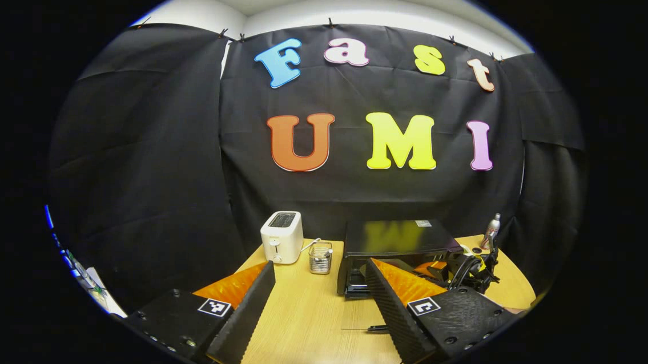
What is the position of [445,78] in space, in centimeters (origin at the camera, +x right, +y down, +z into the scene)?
(65.7, -64.7, 66.9)

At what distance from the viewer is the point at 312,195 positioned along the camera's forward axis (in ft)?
2.69

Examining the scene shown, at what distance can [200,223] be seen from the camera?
2.117 ft

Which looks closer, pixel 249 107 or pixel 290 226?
pixel 290 226

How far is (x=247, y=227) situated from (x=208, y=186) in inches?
13.35

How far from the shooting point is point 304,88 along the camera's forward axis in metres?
0.76

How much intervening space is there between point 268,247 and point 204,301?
0.56 metres

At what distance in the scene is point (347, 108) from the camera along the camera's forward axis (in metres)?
0.77

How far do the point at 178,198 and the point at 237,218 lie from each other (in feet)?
1.21

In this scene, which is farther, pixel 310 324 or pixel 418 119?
pixel 418 119

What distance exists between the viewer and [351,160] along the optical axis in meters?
0.79

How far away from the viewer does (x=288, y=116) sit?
2.600 ft

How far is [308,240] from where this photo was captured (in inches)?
30.06

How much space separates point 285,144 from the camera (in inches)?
31.79

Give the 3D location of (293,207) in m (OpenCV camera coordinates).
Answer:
(-0.141, 0.134, 0.832)

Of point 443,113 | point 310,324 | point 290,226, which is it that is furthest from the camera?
point 443,113

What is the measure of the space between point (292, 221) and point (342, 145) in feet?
1.41
